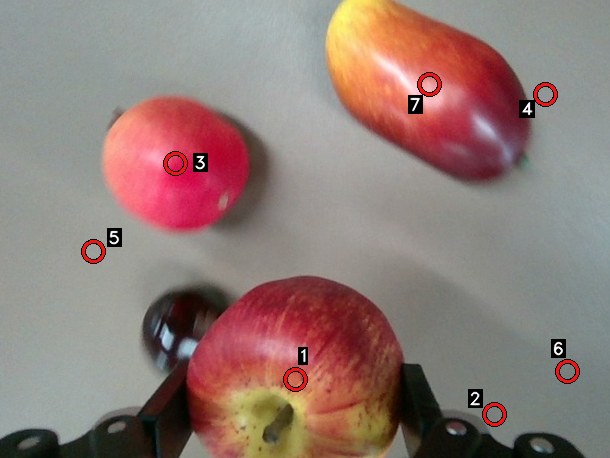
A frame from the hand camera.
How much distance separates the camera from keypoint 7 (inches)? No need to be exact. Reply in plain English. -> Around 8 inches.
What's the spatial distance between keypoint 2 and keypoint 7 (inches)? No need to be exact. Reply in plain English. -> I'd say 9 inches.
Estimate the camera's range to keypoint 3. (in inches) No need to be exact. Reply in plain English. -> Keypoint 3 sits about 9 inches away.
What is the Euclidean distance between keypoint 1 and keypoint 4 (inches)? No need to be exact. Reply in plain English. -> Roughly 8 inches.
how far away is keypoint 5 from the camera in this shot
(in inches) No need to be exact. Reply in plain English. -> It's 13 inches away.
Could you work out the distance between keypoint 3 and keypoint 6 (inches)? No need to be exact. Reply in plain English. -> Around 11 inches.
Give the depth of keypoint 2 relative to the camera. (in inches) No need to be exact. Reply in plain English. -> About 11 inches from the camera.
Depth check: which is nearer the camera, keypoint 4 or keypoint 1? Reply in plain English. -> The nearer one is keypoint 1.
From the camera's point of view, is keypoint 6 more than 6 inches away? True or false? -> True
